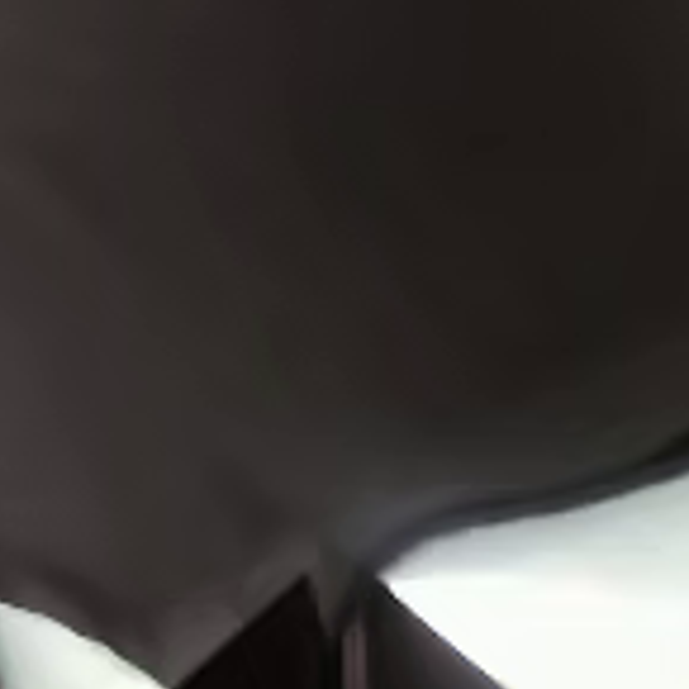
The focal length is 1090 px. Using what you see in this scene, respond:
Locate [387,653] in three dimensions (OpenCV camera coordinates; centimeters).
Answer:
(0.6, 4.4, 15.4)

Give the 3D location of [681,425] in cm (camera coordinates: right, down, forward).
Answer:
(6.1, 1.5, 19.7)

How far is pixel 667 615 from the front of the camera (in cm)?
21.3

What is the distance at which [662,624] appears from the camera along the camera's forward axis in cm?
21.5

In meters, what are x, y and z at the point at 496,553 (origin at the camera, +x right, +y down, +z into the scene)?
(0.034, 0.047, 0.242)

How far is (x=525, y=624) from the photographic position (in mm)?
243

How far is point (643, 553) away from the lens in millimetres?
213

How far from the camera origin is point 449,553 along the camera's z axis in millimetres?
253

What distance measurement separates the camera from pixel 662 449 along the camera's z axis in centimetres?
20.2

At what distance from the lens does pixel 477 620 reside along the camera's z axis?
25.4 cm

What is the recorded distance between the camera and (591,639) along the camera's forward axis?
230 mm

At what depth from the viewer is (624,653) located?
22.4cm

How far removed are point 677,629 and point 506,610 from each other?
4.4cm
